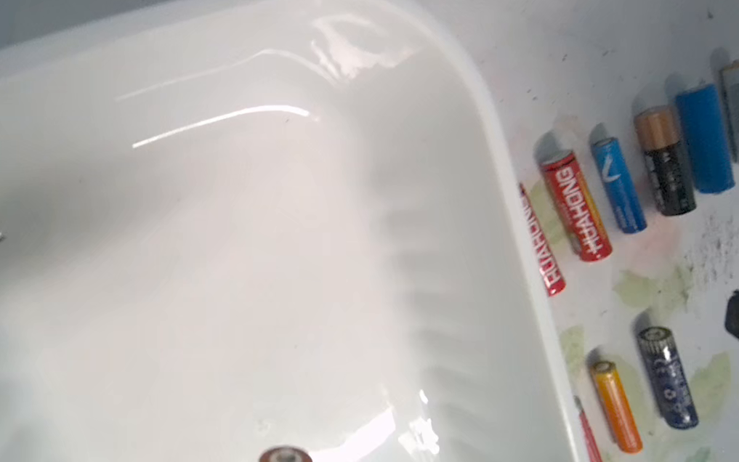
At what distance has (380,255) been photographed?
7.58 inches

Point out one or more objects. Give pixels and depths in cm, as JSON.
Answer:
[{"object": "shallow white plastic storage box", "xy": [499, 144], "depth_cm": 13.9}]

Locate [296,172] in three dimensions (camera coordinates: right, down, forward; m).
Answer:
(-0.028, -0.020, 0.175)

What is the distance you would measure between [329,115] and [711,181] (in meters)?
0.193

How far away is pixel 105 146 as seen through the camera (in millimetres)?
144

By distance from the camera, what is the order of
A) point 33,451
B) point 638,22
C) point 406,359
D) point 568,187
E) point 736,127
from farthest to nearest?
point 736,127 > point 638,22 > point 568,187 > point 406,359 > point 33,451

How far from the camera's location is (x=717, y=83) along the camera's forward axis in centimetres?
27.6

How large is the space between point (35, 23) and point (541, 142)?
0.656 feet

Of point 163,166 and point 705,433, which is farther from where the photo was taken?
point 705,433

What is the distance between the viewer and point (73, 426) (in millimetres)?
143

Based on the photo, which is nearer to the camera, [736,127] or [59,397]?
[59,397]

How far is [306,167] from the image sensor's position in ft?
0.579

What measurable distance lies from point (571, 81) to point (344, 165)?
0.382 feet

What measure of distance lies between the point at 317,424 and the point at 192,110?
0.382 feet

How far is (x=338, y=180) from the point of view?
0.183 meters

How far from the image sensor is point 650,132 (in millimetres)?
243

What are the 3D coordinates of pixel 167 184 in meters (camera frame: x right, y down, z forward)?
(-0.068, -0.014, 0.154)

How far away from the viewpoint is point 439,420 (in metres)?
0.209
